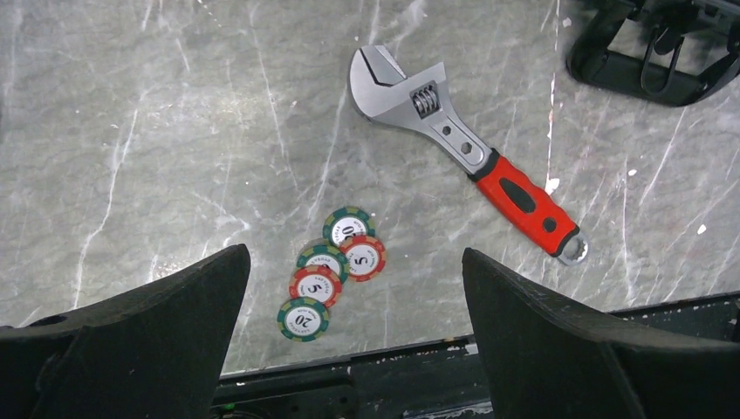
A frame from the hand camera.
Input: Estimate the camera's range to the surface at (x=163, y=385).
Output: About 8.8 cm
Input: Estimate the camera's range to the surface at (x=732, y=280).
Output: About 38.1 cm
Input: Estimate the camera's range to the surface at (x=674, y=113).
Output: About 32.3 cm
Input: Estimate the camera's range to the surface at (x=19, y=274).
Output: About 25.0 cm
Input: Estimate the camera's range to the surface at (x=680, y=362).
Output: About 4.6 cm
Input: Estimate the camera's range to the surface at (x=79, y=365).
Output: About 6.3 cm
